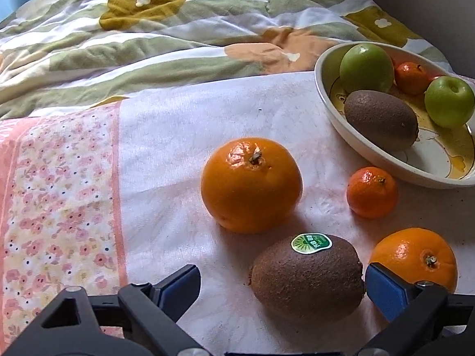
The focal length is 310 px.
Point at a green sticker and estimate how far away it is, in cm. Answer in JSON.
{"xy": [307, 243], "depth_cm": 16.2}
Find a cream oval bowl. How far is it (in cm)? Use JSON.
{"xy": [464, 156], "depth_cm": 26.6}
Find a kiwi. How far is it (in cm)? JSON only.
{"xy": [378, 115], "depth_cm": 22.7}
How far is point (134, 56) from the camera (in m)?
0.572
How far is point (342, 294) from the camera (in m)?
0.149
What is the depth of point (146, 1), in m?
0.648
